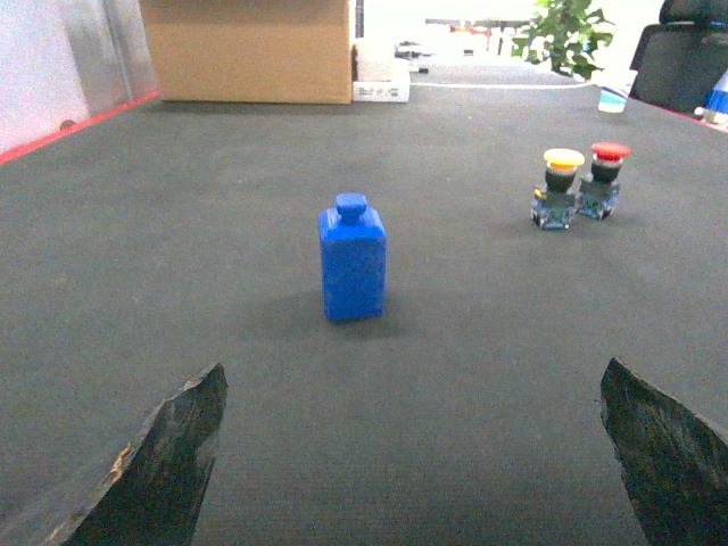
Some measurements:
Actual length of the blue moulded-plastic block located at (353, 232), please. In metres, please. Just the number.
0.096

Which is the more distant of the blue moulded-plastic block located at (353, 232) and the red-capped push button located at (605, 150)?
red-capped push button

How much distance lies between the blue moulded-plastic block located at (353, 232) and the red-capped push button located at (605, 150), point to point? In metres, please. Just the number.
0.328

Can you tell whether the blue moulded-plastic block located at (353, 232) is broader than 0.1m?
nope

